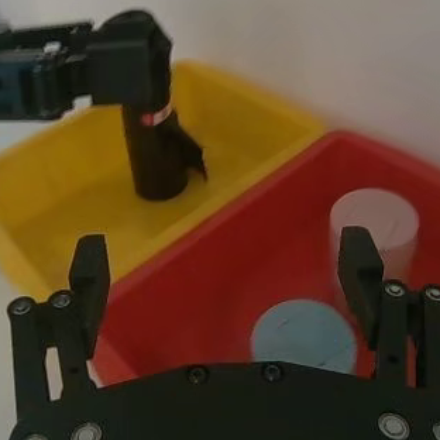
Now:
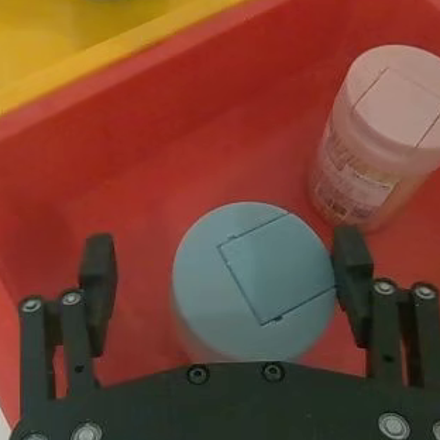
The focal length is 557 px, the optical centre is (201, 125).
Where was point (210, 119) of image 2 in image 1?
[254, 268]
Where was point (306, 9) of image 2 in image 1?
[301, 179]
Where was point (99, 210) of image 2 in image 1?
[187, 346]
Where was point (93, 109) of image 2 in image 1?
[174, 267]
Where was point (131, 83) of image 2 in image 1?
[196, 246]
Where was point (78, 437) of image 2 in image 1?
on the gripper
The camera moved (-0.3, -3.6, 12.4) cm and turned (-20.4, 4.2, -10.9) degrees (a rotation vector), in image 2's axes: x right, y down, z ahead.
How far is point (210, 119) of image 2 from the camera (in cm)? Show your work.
Same point in image 1: (254, 268)
Lens distortion: small
Without the rotation = (254, 268) rotated by (20.4, -4.2, 10.9) degrees = (203, 71)
Parallax in y = 71 − 119 = -48 px
Pixels from centre = 71 − 125 = -54 px
Depth = (focal length × move down − pixels from centre × move ahead) / parallax = (557 × (-3.6) − (-54) × 12.4) / (-48) = (-2005.2 − (-669.6)) / (-48) = -1335.6 / (-48) = 27.8 cm
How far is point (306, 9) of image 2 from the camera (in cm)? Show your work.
Same point in image 1: (301, 179)
Lens distortion: small
Without the rotation = (301, 179) rotated by (20.4, -4.2, 10.9) degrees = (268, -7)
Parallax in x = 268 − 306 = -38 px
Pixels from centre = 268 − 201 = 67 px
Depth = (focal length × move right − pixels from centre × move ahead) / parallax = (557 × (-0.3) − 67 × 12.4) / (-38) = (-167.1 − 830.8) / (-38) = -997.9 / (-38) = 26.3 cm
